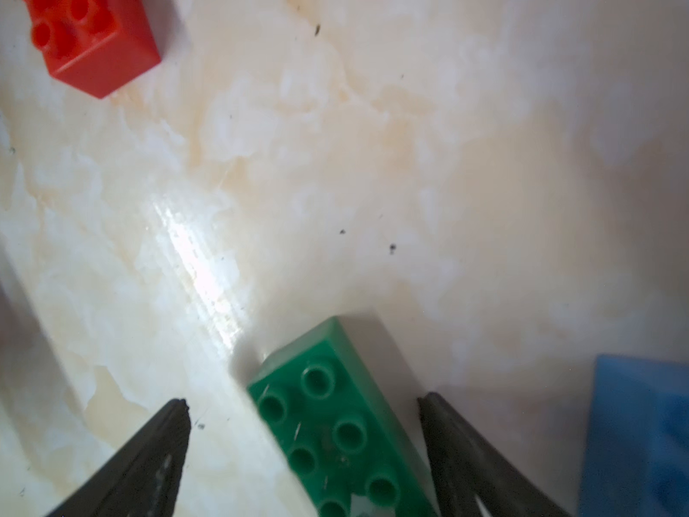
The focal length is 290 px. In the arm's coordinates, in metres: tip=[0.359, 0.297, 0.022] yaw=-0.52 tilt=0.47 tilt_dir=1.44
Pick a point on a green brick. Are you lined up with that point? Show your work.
Green brick: at (330, 430)
Where the gripper would land: (308, 417)
Offset right in the picture: about 0.008 m
Offset up in the picture: about 0.001 m
Picture right, in the arm's axes = (cos(yaw), sin(yaw)) = (cos(-0.52), sin(-0.52)) = (0.868, -0.497)
Picture up, in the arm's axes = (-sin(yaw), cos(yaw)) = (0.497, 0.868)
Move = offset right * picture right + offset up * picture up = 0.008 * (0.868, -0.497) + 0.001 * (0.497, 0.868) = (0.007, -0.003) m
Goal = tip + move = (0.359, 0.297) + (0.007, -0.003) = (0.366, 0.294) m
Length of the move = sqrt(0.007^2 + (-0.003)^2) = 0.008 m
Lined up (within 0.02 m)? 0.008 < 0.02, so yes
